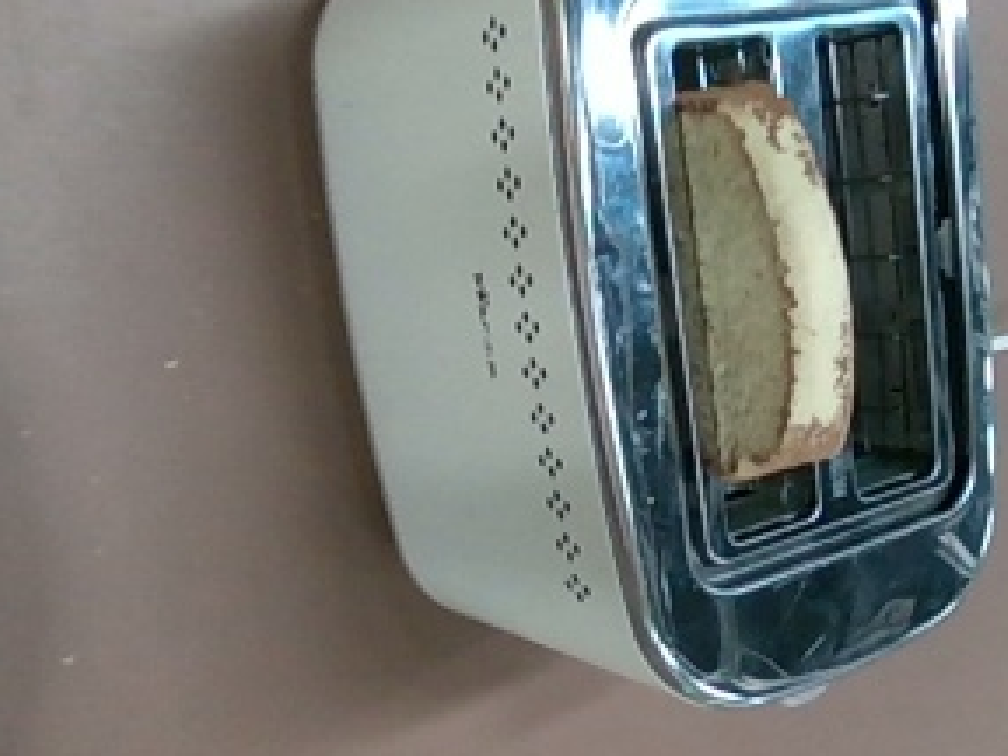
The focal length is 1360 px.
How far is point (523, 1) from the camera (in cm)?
34.9
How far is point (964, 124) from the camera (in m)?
0.42
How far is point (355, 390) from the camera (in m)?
0.51
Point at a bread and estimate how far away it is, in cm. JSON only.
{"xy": [754, 229], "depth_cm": 34.2}
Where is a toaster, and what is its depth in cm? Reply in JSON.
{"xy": [505, 57], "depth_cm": 36.0}
